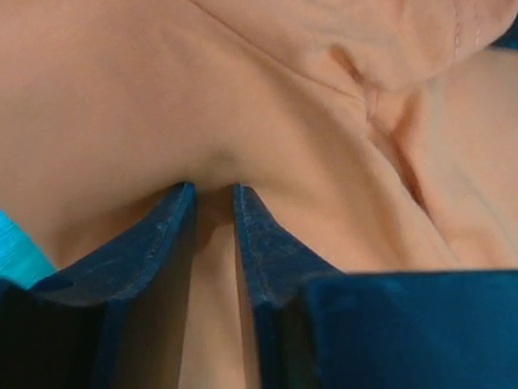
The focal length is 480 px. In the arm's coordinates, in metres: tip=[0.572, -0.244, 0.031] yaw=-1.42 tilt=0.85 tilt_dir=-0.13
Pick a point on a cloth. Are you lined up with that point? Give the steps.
Cloth: pixel (113, 24)
Where the gripper would land, going straight down: (211, 192)
Gap right in the picture ≈ -0.029 m
Gap up in the picture ≈ 0.051 m
Picture right, in the arm's axes = (cos(yaw), sin(yaw)) = (cos(-1.42), sin(-1.42)) = (0.150, -0.989)
Picture up, in the arm's axes = (-sin(yaw), cos(yaw)) = (0.989, 0.150)
Move = gap right × picture right + gap up × picture up = -0.029 × (0.150, -0.989) + 0.051 × (0.989, 0.150) = (0.046, 0.036) m
Target = tip + move = (0.572, -0.244) + (0.046, 0.036) = (0.618, -0.208) m
Distance to move = √(0.046² + 0.036²) = 0.058 m
Lined up (within 0.02 m)? 0.058 ≥ 0.02, so no
